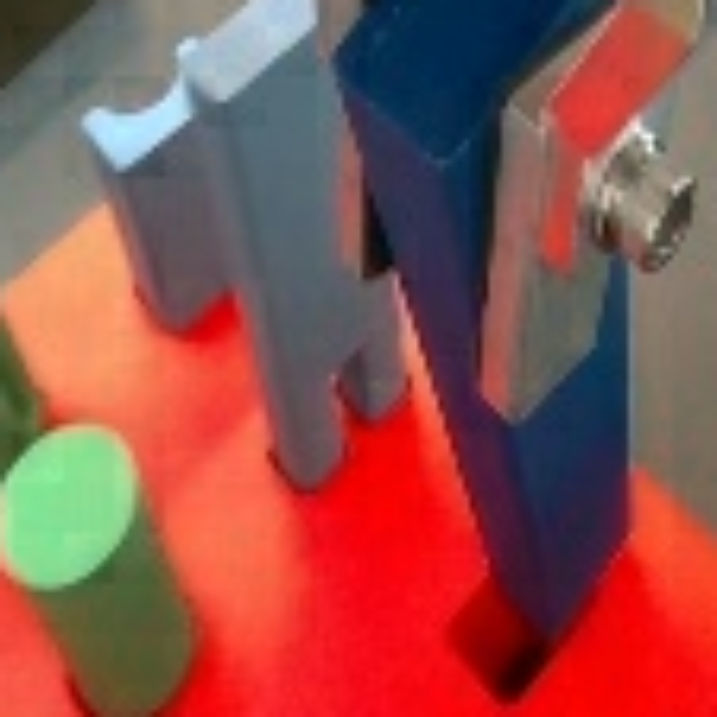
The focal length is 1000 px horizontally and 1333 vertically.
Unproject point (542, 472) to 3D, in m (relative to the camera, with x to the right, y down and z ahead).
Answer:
(0.034, 0.016, 0.181)

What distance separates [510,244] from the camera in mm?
126

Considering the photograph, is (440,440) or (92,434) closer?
(92,434)

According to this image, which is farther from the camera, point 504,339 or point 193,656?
point 193,656

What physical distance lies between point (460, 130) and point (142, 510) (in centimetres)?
12.9

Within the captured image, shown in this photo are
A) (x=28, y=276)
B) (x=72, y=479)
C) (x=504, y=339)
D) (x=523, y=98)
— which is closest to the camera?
(x=523, y=98)

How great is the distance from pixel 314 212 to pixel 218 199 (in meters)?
0.022

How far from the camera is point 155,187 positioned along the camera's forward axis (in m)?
0.281

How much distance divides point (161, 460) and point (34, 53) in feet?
0.801

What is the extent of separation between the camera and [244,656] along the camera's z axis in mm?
253

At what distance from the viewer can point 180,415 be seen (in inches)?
11.56

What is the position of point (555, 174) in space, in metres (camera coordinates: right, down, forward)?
(0.022, -0.015, 0.113)

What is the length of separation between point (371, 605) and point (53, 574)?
8.2 centimetres

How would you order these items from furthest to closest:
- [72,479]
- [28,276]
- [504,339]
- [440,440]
[28,276] → [440,440] → [72,479] → [504,339]

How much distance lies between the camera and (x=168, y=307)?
30.4 centimetres

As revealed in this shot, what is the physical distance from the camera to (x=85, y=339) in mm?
313

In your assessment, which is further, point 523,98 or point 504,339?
point 504,339

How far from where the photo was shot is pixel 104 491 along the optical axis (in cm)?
22.1

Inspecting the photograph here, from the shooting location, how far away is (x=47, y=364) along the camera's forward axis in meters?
0.310

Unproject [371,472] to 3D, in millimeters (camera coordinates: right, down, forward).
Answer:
(4, 24, 276)

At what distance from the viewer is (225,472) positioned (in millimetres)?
282

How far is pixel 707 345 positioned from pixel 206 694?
0.651 feet

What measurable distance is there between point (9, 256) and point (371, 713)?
0.243 metres
